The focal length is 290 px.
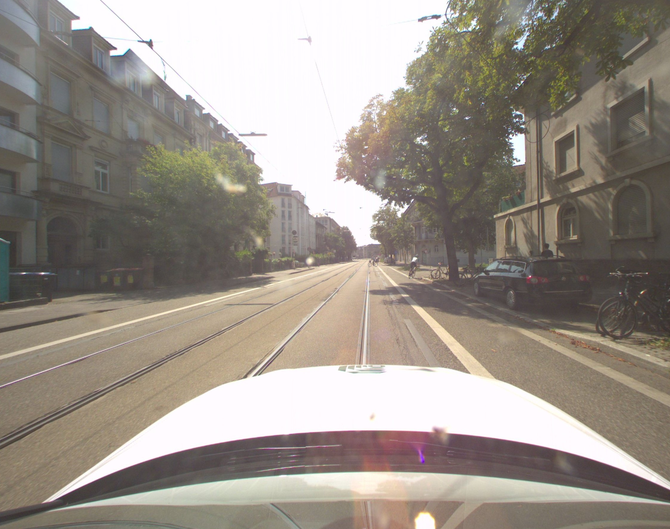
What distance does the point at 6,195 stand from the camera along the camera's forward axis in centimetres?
1373

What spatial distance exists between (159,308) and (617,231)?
1606cm

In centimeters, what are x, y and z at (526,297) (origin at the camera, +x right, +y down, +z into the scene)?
(509, 87, 729)

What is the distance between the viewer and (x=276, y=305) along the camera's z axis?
9418mm

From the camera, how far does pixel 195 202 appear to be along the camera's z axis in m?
18.7

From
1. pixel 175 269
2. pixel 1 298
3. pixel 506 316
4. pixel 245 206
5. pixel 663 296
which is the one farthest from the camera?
pixel 245 206

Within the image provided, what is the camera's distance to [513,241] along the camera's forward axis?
56.0 ft

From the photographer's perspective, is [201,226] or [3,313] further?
[201,226]

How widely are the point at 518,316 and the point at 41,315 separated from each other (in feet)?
42.9

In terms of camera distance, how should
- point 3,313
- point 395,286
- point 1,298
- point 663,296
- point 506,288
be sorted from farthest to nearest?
1. point 395,286
2. point 1,298
3. point 3,313
4. point 506,288
5. point 663,296

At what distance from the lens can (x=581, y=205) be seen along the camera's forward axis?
1112 centimetres

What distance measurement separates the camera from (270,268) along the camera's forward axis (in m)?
33.3

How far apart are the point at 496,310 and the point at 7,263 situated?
51.5ft

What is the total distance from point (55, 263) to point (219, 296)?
1143cm

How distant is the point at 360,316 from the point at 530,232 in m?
13.0

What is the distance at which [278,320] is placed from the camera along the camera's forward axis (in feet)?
23.4

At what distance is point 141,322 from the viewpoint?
7.61 meters

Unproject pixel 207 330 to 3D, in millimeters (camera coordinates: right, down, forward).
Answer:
(-2706, 1392, 6497)

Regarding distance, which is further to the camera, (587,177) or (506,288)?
(587,177)

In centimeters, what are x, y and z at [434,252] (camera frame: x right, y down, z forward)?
(1757, -211, 4913)

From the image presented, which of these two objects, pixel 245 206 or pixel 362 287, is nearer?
pixel 362 287

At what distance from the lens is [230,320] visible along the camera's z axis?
295 inches

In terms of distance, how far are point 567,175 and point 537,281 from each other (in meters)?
8.33
